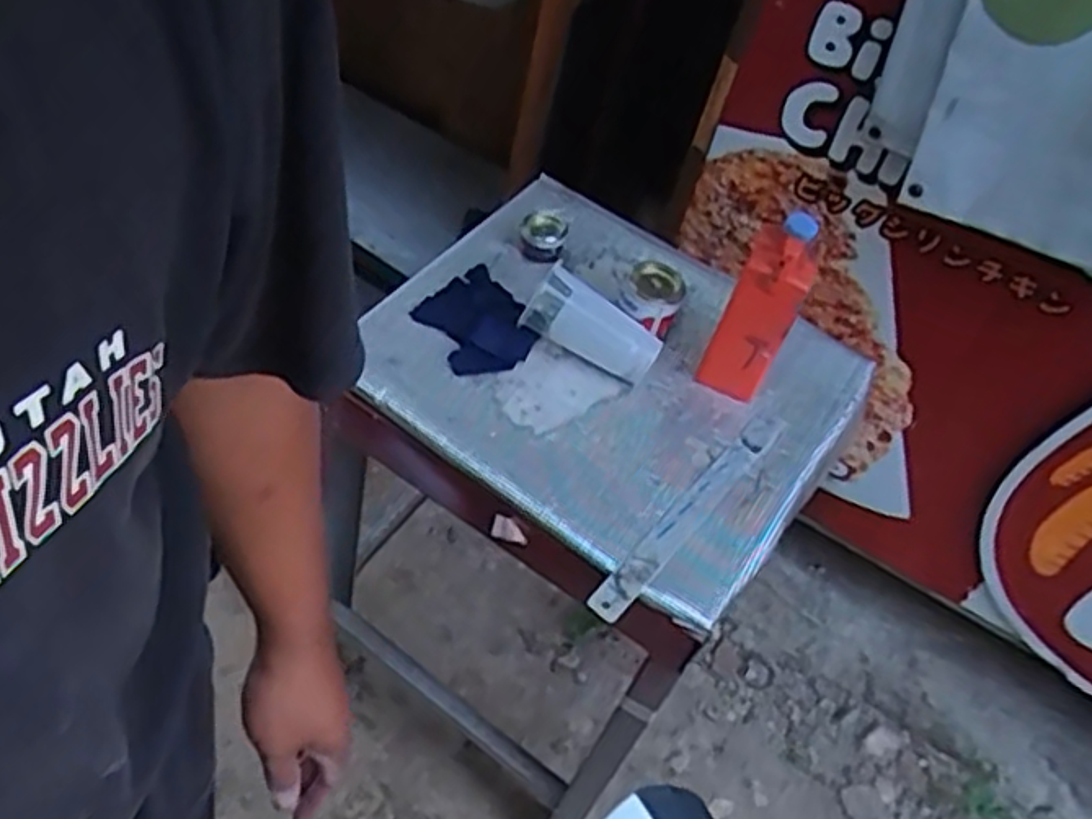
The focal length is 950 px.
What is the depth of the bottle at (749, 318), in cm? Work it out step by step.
Opposite edges: (804, 212), (723, 396)
Actual size ≈ 22.6 cm
Size in the image = √((804 − 723)² + (396 − 212)²) = 201 px
Distance from the camera = focal length × actual size ÷ size in the image = 950 × 22.6 ÷ 201 = 106.8 cm
